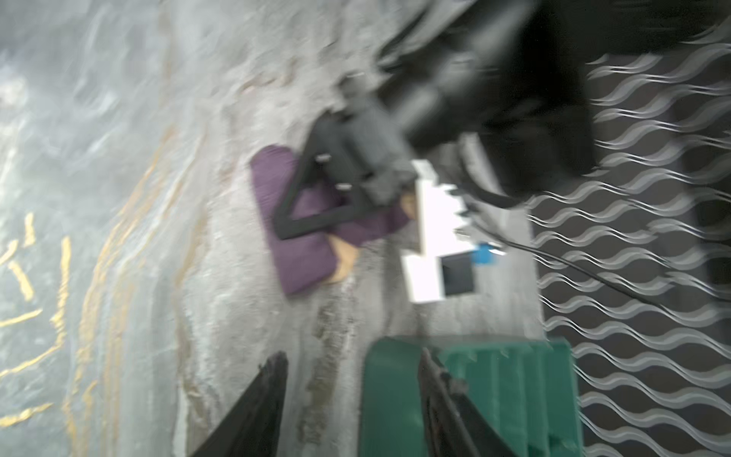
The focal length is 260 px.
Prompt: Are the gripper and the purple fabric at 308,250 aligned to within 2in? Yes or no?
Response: yes

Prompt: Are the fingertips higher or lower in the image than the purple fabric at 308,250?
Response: lower

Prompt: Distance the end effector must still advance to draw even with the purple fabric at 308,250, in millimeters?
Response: 103mm

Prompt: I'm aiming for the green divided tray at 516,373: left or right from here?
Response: right

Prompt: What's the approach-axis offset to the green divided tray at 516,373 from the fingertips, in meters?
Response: 0.117m

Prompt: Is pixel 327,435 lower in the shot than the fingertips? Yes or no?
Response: yes

